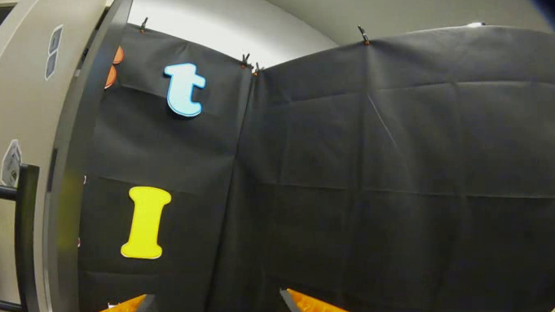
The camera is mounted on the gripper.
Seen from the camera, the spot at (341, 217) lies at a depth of 79.1 centimetres.
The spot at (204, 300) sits 102.7 centimetres from the camera.
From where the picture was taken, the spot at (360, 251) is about 70.5 centimetres away.
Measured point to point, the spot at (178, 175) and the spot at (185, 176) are 3.5 centimetres apart.
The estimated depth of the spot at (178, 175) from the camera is 102.8 centimetres.
